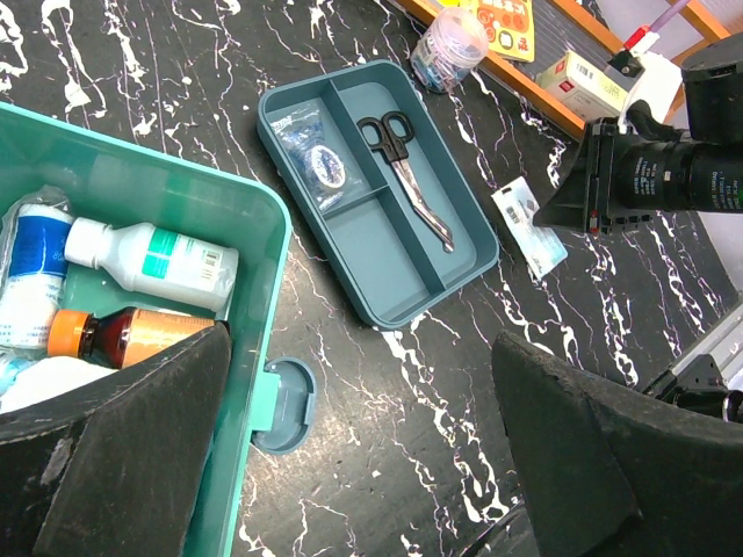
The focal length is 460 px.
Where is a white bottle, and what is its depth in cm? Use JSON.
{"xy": [151, 260], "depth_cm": 27.9}
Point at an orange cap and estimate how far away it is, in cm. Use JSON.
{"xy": [67, 325], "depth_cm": 25.8}
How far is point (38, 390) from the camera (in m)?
0.220
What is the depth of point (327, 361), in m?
0.360
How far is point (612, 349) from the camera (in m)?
0.499
